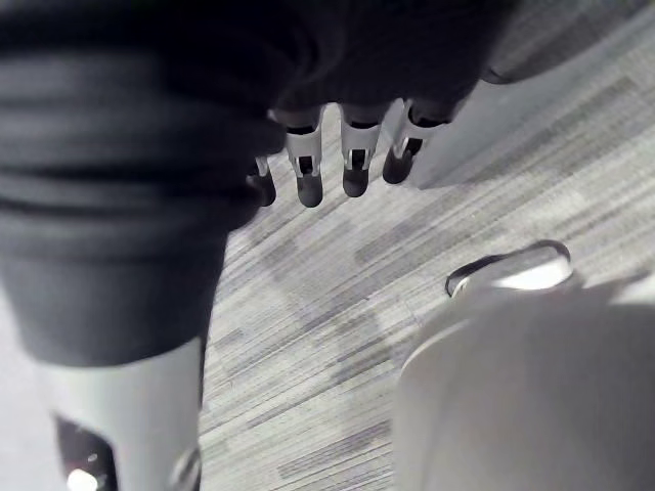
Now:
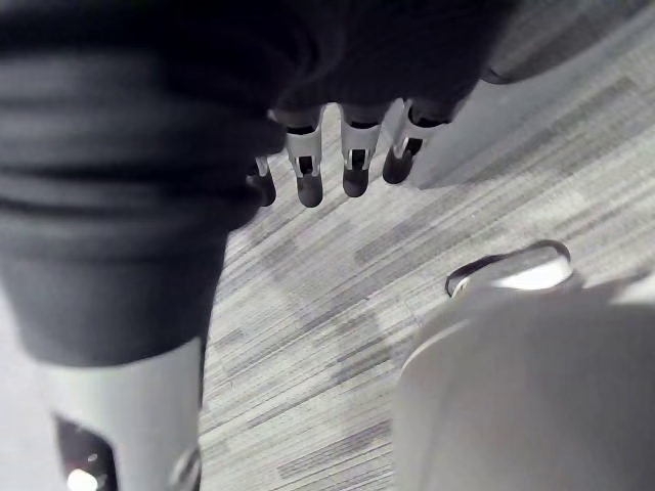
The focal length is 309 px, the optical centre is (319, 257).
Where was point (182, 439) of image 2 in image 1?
on the gripper
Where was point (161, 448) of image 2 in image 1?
on the gripper
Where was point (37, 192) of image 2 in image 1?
on the gripper
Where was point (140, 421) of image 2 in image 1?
on the gripper
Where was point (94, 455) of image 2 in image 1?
on the gripper
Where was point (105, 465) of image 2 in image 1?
on the gripper
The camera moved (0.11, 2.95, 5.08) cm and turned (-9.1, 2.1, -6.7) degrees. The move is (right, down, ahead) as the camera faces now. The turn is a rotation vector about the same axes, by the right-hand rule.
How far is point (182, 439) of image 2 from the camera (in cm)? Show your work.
Match in image 1: it moves with the camera, so can't triangulate
Depth by eye ~ 7.6 cm
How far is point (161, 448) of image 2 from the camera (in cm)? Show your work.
Match in image 1: it moves with the camera, so can't triangulate
Depth by eye ~ 7.2 cm
